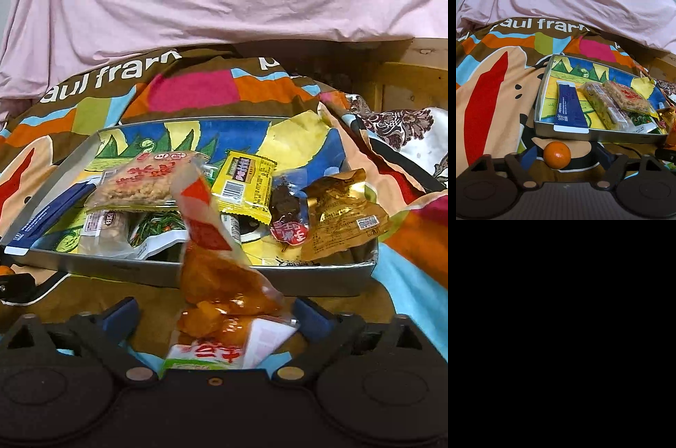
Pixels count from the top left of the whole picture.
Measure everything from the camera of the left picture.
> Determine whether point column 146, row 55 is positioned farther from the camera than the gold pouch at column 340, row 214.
Yes.
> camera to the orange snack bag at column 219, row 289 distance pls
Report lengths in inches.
5 inches.
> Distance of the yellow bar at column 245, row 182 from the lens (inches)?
9 inches.
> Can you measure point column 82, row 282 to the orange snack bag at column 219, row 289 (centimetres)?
13 centimetres.
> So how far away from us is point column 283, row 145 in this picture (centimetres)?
31 centimetres.
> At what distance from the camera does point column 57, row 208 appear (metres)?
0.24 metres.
